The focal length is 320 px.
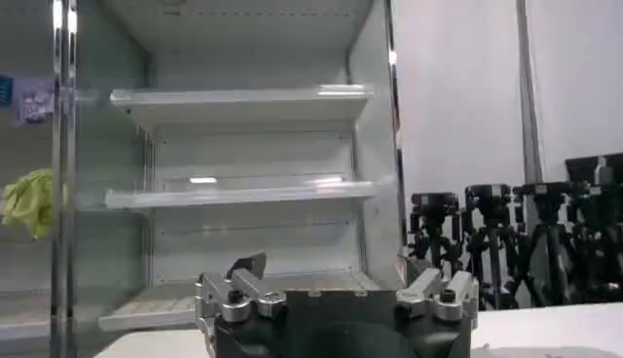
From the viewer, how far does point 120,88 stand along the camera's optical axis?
120.3 cm

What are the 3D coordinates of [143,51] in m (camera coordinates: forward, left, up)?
(1.404, 0.743, 0.583)

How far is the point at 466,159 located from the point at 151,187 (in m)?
1.62

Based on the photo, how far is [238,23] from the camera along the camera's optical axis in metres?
1.27

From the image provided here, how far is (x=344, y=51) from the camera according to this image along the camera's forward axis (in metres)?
1.54

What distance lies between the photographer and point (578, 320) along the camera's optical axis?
629 millimetres

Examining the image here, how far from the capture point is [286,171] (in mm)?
1474

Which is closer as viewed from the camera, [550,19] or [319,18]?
[319,18]

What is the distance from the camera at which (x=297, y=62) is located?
60.37 inches

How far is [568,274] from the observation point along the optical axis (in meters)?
1.25

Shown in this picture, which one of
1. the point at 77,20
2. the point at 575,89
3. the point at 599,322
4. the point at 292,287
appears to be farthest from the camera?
the point at 575,89

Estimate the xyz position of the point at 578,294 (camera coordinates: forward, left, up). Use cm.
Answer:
(123.7, -103.4, -43.0)

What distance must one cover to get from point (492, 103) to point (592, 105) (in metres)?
0.65

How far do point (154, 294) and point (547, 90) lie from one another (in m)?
2.32

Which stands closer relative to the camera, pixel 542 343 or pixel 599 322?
pixel 542 343

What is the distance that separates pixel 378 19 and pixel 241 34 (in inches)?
23.11

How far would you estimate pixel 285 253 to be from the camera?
1.41m

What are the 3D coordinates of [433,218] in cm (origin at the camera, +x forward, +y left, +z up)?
(125.6, -47.5, -13.7)

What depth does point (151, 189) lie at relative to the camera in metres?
1.38

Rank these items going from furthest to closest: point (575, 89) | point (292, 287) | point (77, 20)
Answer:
point (575, 89) → point (292, 287) → point (77, 20)

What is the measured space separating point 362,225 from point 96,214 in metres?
0.99

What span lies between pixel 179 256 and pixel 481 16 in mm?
2107

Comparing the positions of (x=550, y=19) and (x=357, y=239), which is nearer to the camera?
(x=357, y=239)
